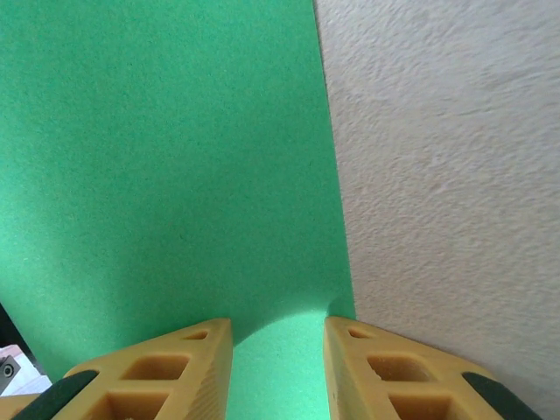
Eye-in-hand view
Which is at less depth: point <309, 14> or point <287, 238>? Answer: point <309, 14>
please estimate depth for point <372, 314>
Use centimeters. A rough figure will do. Leave out the unit. Answer: 8
What's the front-to-back distance from point <149, 347> to point <95, 289>, relative to the camera? Use centimeters. A rough figure will do. Leave out the unit. Answer: 3
Find the distance between point <350, 313> and the camera. Use centimeters. A rough figure will do. Leave out the unit. Answer: 9
